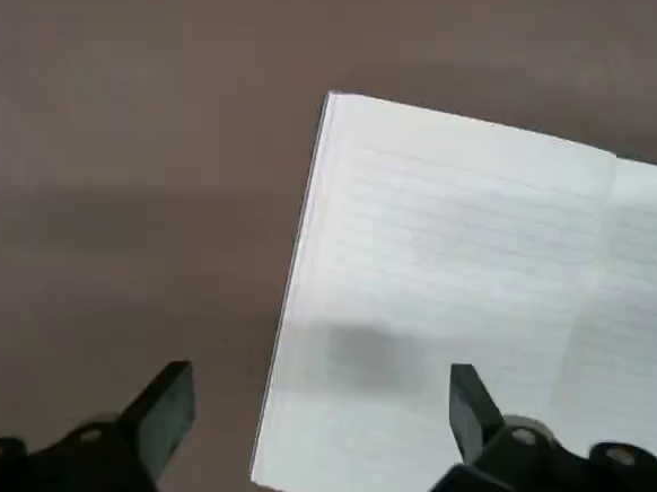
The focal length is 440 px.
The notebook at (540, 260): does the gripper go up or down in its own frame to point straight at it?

It's up in the gripper's frame.

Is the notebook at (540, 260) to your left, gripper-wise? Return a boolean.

false

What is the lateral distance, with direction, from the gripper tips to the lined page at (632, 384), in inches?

6 in to the right, roughly.

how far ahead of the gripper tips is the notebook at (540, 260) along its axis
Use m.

0.06 m along the approach axis.

